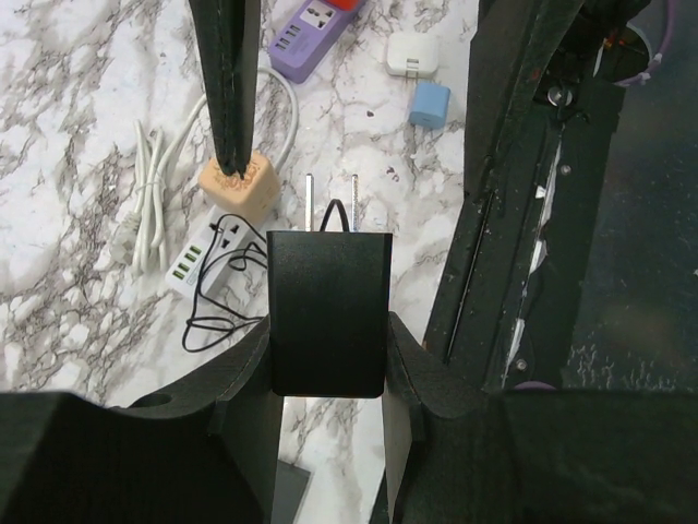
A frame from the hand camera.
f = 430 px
Q: What's the depth to pixel 348,37? No need to be exact.
A: 55 cm
Q: For this image, determine the depth of pixel 225,432. No need to be exact.
A: 7 cm
Q: Depth check: is pixel 420,309 in front of pixel 516,31 from the camera's point of view?
A: no
